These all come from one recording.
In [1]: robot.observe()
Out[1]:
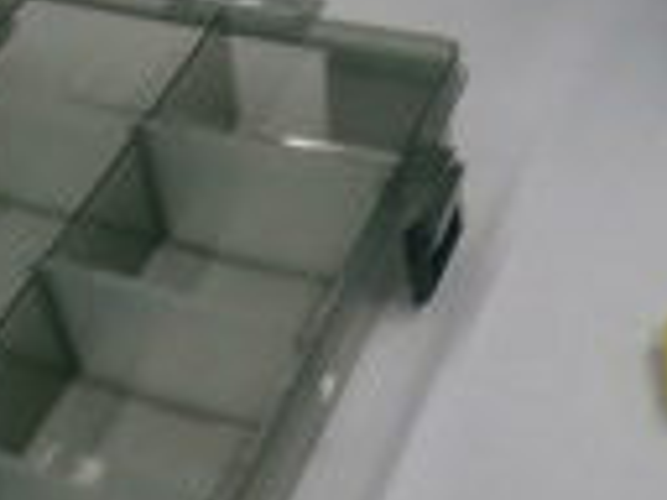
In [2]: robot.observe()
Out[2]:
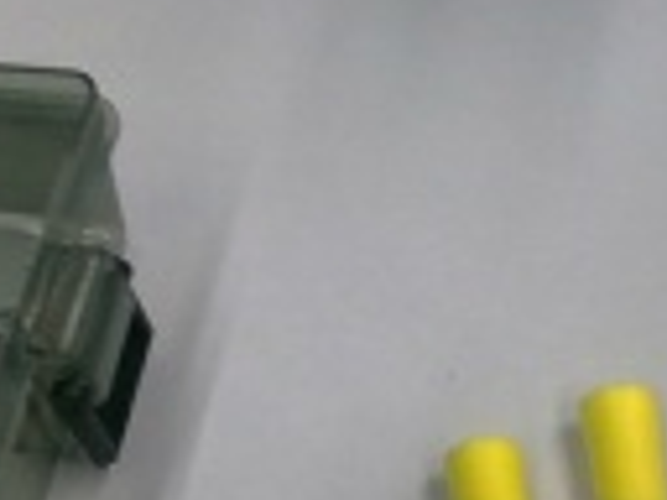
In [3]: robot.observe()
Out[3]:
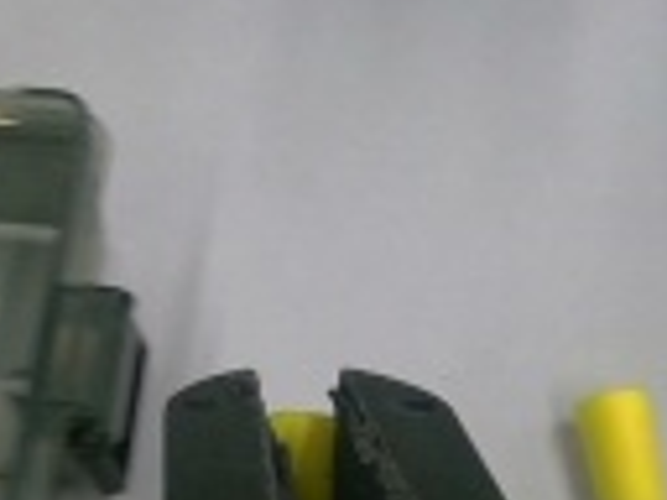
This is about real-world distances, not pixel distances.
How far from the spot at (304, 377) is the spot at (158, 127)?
around 0.060 m
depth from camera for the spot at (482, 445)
around 0.199 m
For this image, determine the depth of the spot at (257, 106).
around 0.231 m
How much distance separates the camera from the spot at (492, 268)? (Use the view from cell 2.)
around 0.217 m
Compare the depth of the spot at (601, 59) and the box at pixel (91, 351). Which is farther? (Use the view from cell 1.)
the spot at (601, 59)
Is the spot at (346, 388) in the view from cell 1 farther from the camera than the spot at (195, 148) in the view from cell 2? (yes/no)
yes
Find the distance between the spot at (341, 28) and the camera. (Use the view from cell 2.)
around 0.254 m
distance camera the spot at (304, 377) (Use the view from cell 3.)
around 0.203 m
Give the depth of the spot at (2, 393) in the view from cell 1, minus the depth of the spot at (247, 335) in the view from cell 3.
0.036 m
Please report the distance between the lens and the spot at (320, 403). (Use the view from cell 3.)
around 0.200 m
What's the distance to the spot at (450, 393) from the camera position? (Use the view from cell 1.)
around 0.270 m
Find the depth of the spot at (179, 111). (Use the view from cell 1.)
around 0.296 m
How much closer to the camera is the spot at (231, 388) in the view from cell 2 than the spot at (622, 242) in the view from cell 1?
0.100 m
